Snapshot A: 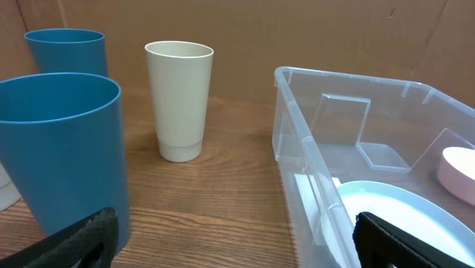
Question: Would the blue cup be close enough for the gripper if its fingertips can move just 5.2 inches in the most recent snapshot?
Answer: no

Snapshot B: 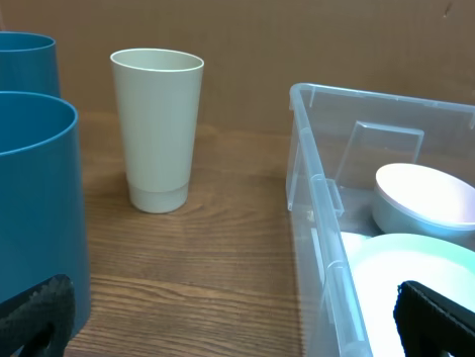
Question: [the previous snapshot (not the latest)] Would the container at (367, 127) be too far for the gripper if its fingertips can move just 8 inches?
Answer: yes

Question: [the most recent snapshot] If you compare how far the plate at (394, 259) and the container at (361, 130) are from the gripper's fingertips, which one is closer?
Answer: plate

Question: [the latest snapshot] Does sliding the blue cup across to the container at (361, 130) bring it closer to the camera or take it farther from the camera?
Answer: farther

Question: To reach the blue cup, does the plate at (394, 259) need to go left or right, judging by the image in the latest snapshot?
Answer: left

